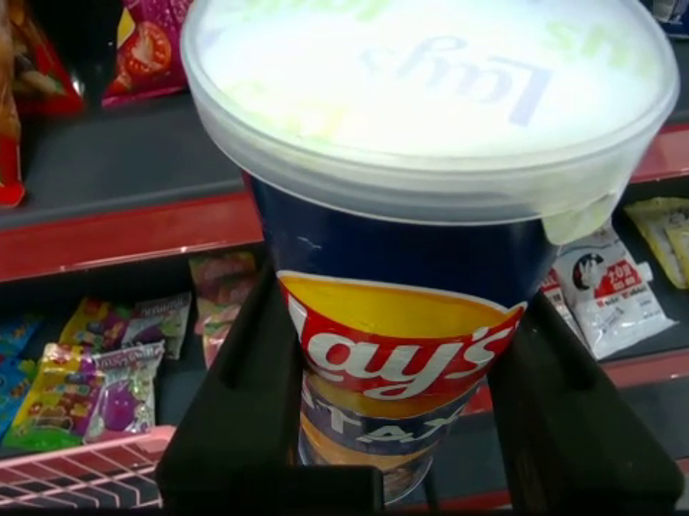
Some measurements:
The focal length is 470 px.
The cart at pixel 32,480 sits 48.6 centimetres from the camera.
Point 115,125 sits 44.6 centimetres from the camera.
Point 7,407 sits 74.1 centimetres from the camera.
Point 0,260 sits 36.8 centimetres from the camera.
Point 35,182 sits 39.1 centimetres from the camera.
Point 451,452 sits 95.9 centimetres from the camera.
